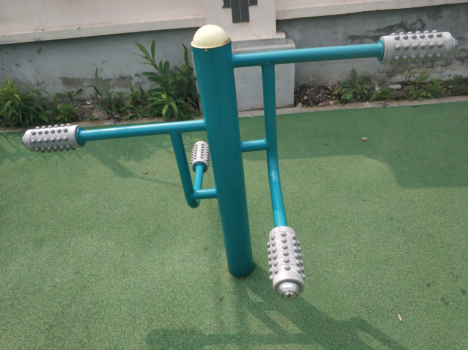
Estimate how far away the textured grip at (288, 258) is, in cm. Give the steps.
Endpoints: (283, 225), (289, 300)
Physical span ≈ 20.7 cm
Apparent span = √((289 - 283)² + (300 - 225)²) = 75 px
Focal length ≈ 360 px
Depth = focal length × physical span / apparent span = 360 × 20.7 / 75 = 99.4 cm
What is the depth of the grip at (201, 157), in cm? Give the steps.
Endpoints: (203, 141), (203, 173)
Physical span ≈ 16.3 cm
Apparent span = 173 - 141 = 32 px
Depth = focal length × physical span / apparent span = 360 × 16.3 / 32 = 183.4 cm
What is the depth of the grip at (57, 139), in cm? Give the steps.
Endpoints: (21, 141), (76, 135)
Physical span ≈ 19.2 cm
Apparent span = √((76 - 21)² + (141 - 135)²) = 55 px
Depth = focal length × physical span / apparent span = 360 × 19.2 / 55 = 125.7 cm
